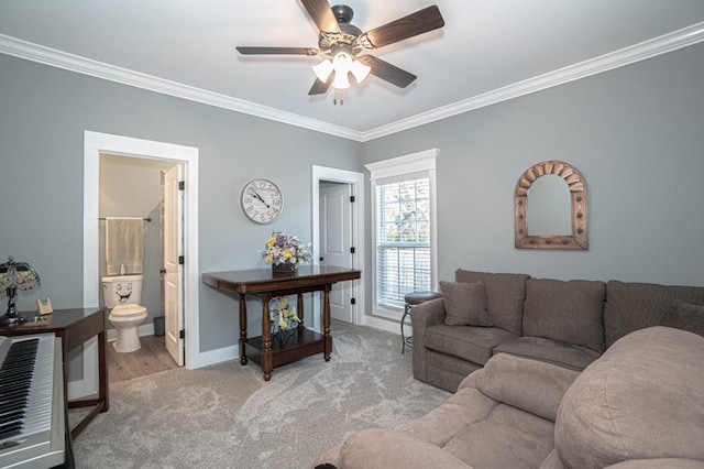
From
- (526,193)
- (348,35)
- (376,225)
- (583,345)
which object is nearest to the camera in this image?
(348,35)

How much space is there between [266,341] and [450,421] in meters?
2.03

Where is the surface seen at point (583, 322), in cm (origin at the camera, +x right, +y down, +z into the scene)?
(171, 65, 256)

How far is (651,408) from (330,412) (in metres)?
2.20

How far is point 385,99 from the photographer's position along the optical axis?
145 inches

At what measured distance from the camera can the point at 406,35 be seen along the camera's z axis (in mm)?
1934

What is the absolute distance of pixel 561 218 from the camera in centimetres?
314

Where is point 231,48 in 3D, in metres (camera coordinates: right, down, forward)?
(-0.93, -1.44, 2.69)

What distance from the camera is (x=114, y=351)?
3945 millimetres

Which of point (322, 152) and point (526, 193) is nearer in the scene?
point (526, 193)

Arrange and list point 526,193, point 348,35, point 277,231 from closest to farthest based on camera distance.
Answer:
point 348,35 < point 526,193 < point 277,231

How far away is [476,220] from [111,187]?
14.9 feet

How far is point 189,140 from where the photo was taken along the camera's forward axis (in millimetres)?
3436

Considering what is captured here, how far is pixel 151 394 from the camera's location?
2.86 meters

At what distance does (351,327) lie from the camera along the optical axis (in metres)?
4.86

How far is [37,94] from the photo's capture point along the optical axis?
269 cm

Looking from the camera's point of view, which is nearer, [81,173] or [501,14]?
[501,14]

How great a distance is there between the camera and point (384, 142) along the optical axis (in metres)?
4.71

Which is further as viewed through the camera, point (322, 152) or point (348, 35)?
point (322, 152)

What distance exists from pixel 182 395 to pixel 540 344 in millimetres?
2848

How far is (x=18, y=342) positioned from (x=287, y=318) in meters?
2.41

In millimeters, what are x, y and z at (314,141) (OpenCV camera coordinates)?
(-486, -1191, 4434)

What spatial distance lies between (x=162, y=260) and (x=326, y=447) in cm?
377
